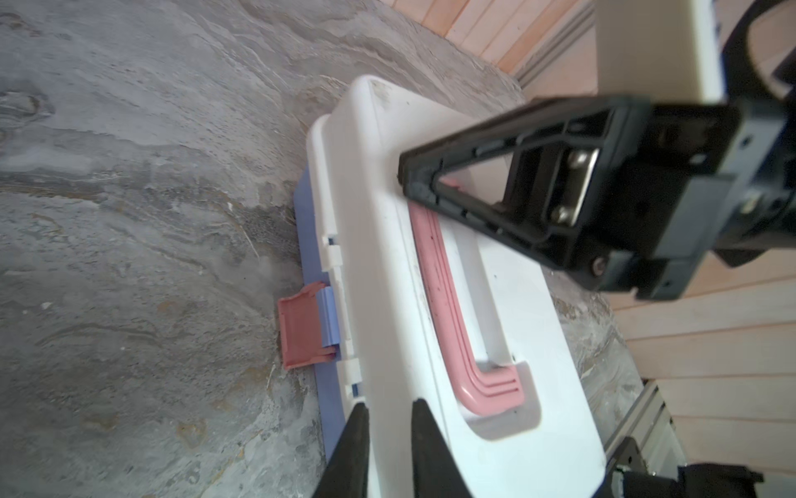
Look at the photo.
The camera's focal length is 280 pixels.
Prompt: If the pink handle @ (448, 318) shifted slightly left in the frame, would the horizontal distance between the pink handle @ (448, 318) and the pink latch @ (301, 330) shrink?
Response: Yes

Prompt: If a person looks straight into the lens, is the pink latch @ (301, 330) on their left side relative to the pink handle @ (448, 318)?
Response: No

